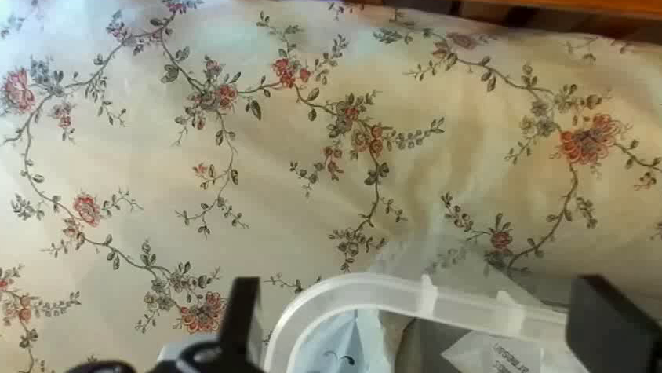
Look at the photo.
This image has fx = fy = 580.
**Question:** How far back from the lens is the bed seen at (136, 167), in cm? A rough figure will do.
**Answer:** 51 centimetres

**Question:** Between the storage bin seen at (378, 291) and the point at (56, 340), how much farther out is the latter, in cm? A rough figure will do.
**Answer:** 31 centimetres

**Question:** What's the depth to the point at (78, 30), in cm? A rough figure will do.
**Answer:** 51 centimetres

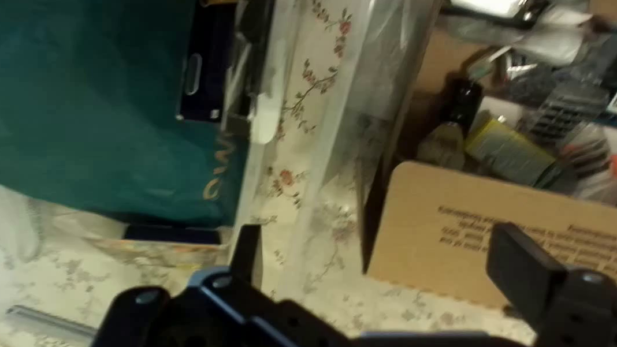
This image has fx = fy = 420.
**Question:** How far back from the lens is the open brown cardboard box seen at (481, 230), in cm? A rough figure will do.
**Answer:** 34 centimetres

**Question:** Between the point at (239, 251) and the point at (348, 254), how much farther out is the latter, in cm? A rough figure will do.
**Answer:** 50 centimetres

**Question:** What's the depth to the point at (142, 2), in cm? A rough figure will do.
**Answer:** 29 centimetres

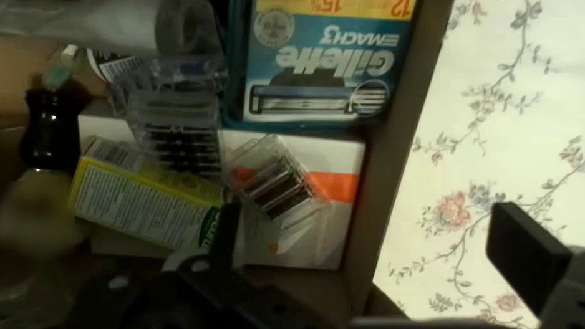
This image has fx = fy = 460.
**Question:** How far back from the lens is the brown cardboard box seen at (411, 90), in cm? A rough figure will do.
**Answer:** 26 centimetres

**Question:** What's the depth to the point at (216, 143), in cm? A rough figure will do.
**Answer:** 27 centimetres

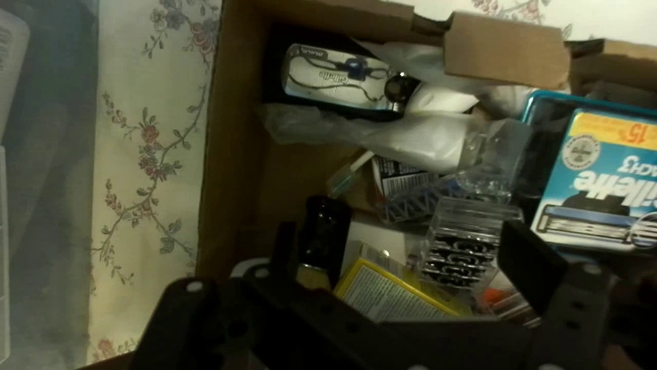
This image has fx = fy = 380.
**Question:** How far back from the lens is the brown cardboard box seen at (226, 154), in cm? A rough figure will do.
**Answer:** 23 centimetres

**Question:** What's the depth to the blue Gillette pack seen at (605, 179), in cm? A rough figure will do.
**Answer:** 22 centimetres

